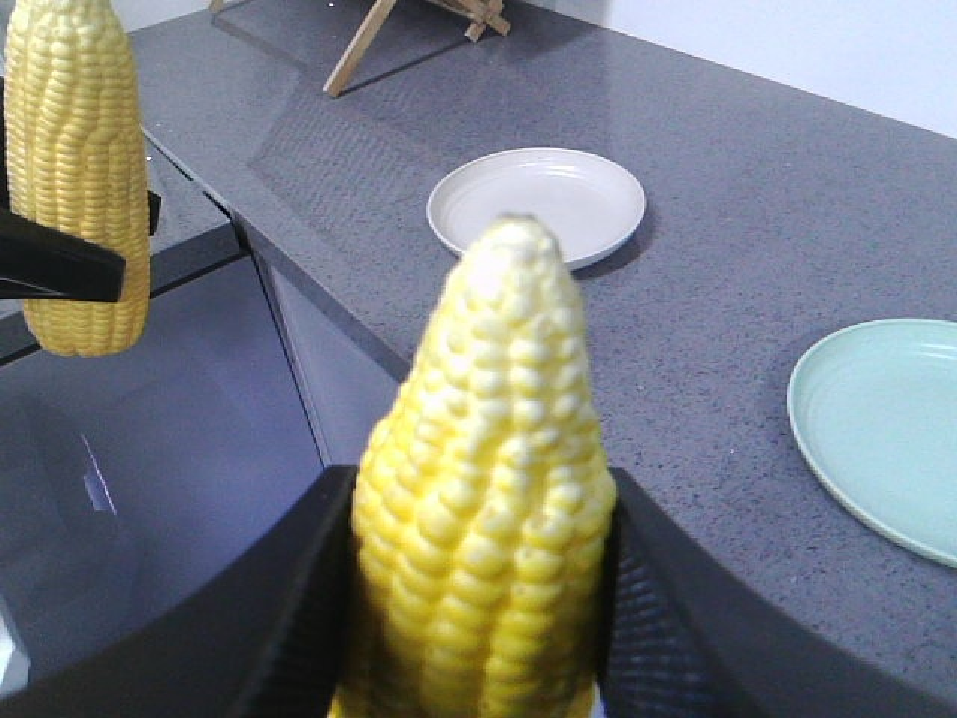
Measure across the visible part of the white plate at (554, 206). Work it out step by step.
Real span ≈ 20.5 cm
Opposite edges: (433, 190), (640, 218)
Span in the image = √((640 - 433)² + (218 - 190)²) = 209 px
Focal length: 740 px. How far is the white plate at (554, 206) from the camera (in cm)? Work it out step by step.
Depth = focal length × real span / span in the image = 740 × 20.5 / 209 = 72.6 cm
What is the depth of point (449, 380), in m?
0.095
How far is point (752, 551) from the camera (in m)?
0.447
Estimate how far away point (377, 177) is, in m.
0.816
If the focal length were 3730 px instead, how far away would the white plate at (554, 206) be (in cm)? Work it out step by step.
Depth = focal length × real span / span in the image = 3730 × 20.5 / 209 = 365.9 cm
